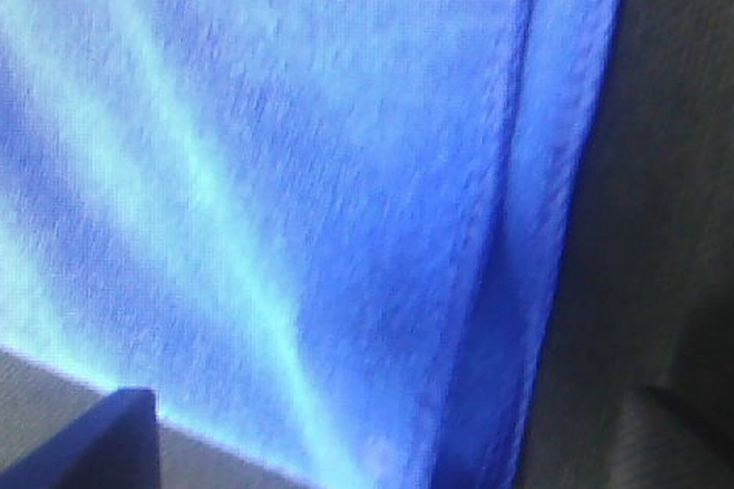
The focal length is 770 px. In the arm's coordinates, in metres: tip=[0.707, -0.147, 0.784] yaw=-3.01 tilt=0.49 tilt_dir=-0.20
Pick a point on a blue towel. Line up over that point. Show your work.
Blue towel: at (237, 155)
Where the gripper would land: (453, 381)
Error right in the image ≈ -0.050 m
Error up in the image ≈ 0.039 m
Image right, in the arm's axes = (cos(yaw), sin(yaw)) = (cos(-3.01), sin(-3.01)) = (-0.991, -0.131)
Image up, in the arm's axes = (-sin(yaw), cos(yaw)) = (0.131, -0.991)
Move = error right · image right + error up · image up = -0.050 · (-0.991, -0.131) + 0.039 · (0.131, -0.991) = (0.055, -0.032) m
Goal = tip + move = (0.707, -0.147) + (0.055, -0.032) = (0.762, -0.179) m
Distance to move = √(0.055² + (-0.032)²) = 0.064 m
Lined up before the move (within 0.02 m)? 0.064 ≥ 0.02, so no
